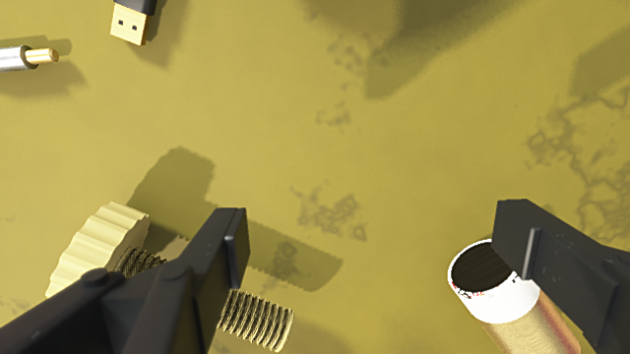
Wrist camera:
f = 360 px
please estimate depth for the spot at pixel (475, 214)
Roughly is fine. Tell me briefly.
Maybe 17cm.
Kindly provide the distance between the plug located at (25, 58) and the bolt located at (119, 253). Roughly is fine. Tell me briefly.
About 9cm.
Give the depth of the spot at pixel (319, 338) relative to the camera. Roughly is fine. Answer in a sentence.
It's 20cm away.
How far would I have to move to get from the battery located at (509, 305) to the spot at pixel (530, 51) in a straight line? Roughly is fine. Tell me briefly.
~10cm
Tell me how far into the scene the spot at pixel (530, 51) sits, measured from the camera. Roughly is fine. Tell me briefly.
About 14cm from the camera.
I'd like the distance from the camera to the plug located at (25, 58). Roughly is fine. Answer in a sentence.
It's about 14cm away.
